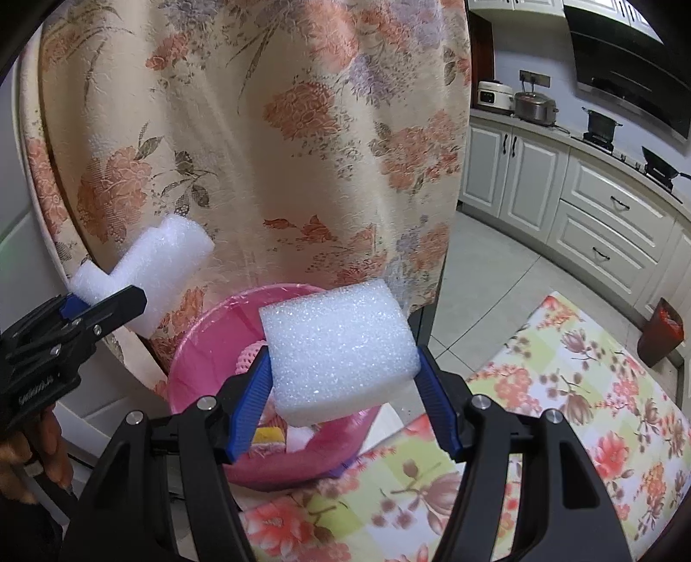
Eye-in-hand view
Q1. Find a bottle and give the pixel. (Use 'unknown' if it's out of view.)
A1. unknown

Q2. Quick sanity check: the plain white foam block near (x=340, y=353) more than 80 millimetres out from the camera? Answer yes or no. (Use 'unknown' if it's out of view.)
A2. yes

